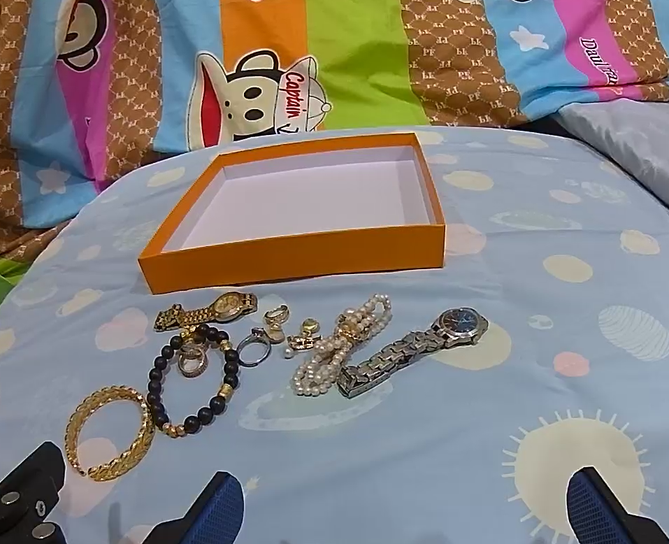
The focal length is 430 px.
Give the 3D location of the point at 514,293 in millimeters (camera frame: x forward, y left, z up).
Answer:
(248, -109, -11)

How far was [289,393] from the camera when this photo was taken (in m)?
0.209

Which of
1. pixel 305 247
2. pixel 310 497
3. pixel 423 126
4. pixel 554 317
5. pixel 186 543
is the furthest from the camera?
pixel 423 126

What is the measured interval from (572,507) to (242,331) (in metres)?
0.204

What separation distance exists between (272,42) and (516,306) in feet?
1.860

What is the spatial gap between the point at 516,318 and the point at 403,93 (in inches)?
19.25

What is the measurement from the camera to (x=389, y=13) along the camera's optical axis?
59.6 centimetres

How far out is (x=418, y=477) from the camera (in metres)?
0.160

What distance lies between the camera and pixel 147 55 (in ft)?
2.060

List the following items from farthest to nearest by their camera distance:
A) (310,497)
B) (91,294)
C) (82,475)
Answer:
(91,294) → (82,475) → (310,497)

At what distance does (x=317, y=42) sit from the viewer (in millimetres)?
605

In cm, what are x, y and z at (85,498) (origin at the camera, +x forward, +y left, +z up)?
(17.0, 13.1, -10.2)

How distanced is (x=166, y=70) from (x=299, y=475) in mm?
675

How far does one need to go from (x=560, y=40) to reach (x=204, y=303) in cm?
69.8

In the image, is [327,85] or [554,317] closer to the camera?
[554,317]

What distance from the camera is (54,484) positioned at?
0.392 feet

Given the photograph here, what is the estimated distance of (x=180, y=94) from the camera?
62.0cm

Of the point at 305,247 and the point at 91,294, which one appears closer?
the point at 305,247

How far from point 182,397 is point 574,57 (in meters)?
0.746

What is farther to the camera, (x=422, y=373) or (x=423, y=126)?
(x=423, y=126)

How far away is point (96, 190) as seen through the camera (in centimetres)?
66.6

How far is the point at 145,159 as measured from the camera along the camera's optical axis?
0.631 meters

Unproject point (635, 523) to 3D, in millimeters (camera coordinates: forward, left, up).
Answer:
(63, -63, -51)
